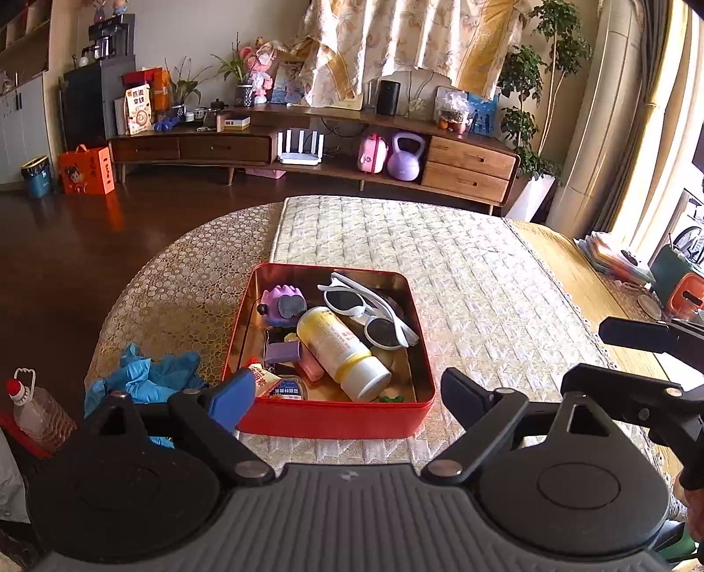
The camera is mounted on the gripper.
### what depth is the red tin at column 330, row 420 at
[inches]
about 10.3 inches

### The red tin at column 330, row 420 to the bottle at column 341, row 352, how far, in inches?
about 2.7 inches

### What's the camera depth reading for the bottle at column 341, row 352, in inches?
about 12.0 inches

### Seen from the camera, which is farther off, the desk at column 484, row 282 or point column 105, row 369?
the desk at column 484, row 282

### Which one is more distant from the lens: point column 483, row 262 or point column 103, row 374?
point column 483, row 262

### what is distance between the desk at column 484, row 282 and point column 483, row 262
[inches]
about 2.5 inches

